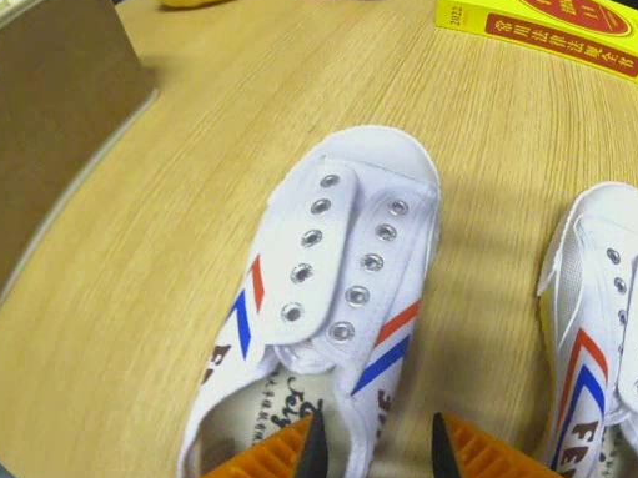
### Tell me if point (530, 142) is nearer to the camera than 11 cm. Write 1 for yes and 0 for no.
0

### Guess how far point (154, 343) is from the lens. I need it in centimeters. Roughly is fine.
Estimated at 22 cm.

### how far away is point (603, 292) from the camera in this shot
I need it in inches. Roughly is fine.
I'd estimate 6 in.

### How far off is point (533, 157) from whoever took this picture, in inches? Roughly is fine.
It's 10 in away.

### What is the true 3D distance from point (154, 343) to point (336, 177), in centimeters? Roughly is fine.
Straight line: 15 cm.

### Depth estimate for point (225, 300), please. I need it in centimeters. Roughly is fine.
It's roughly 23 cm from the lens.

